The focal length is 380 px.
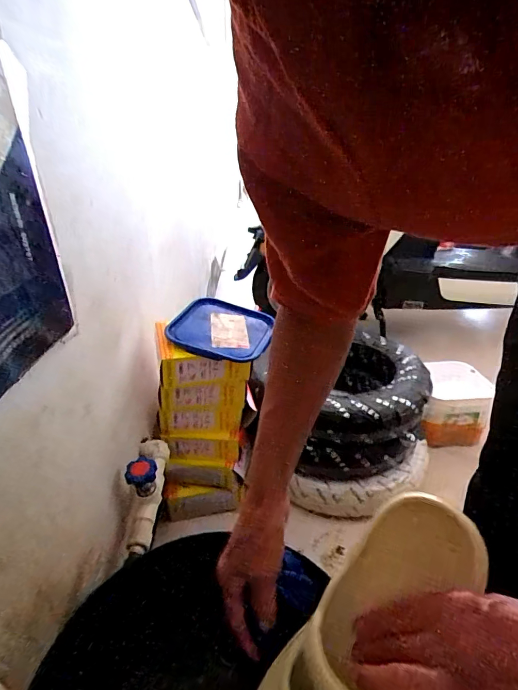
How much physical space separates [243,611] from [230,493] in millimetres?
553

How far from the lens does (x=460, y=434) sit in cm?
106.9

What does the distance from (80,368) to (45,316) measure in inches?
4.77

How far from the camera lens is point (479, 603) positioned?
23.5 cm

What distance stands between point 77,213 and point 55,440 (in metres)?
0.30

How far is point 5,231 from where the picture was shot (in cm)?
37.1

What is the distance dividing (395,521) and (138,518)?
51.8 centimetres

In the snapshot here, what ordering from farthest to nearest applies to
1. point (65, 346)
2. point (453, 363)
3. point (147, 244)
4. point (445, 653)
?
1. point (453, 363)
2. point (147, 244)
3. point (65, 346)
4. point (445, 653)

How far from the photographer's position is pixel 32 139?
0.42 meters

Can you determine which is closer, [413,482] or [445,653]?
[445,653]

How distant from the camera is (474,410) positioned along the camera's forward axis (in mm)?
1026

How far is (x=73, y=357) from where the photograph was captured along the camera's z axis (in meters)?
0.51

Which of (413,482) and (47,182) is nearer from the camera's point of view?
(47,182)

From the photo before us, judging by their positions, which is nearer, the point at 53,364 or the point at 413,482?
the point at 53,364

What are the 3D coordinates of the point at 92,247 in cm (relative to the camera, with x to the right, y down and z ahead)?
(-25.3, -14.8, 57.8)

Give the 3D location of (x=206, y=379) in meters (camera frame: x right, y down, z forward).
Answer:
(-0.108, 0.070, 0.776)

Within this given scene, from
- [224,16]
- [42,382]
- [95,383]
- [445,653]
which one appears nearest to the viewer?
[445,653]

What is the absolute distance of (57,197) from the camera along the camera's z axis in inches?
18.41

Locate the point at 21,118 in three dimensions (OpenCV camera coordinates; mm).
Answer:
(-246, -235, 394)

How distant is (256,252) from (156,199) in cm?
61.7

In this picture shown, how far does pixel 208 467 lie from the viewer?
0.90m

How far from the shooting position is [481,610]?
0.23 meters

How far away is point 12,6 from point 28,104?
97 mm
